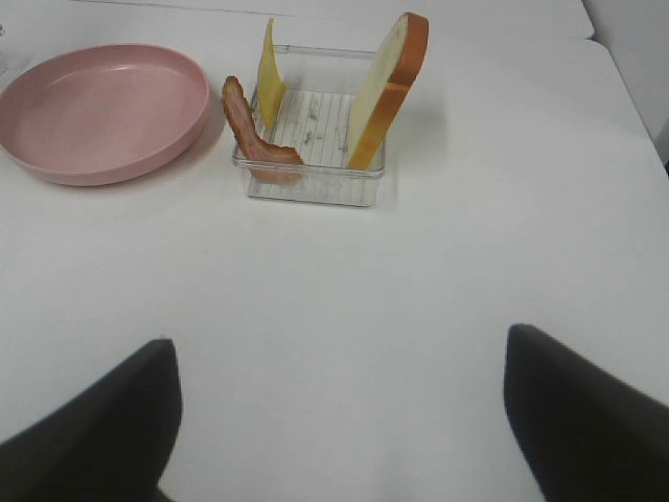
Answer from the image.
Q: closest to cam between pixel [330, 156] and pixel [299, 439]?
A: Pixel [299, 439].
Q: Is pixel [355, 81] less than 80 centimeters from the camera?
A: Yes.
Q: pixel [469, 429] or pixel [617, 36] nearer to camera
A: Pixel [469, 429].
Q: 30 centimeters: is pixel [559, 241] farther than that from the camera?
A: Yes.
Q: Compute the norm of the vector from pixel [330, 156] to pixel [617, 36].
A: About 38.5 centimeters.
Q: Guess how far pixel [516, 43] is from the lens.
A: About 64.7 centimeters.
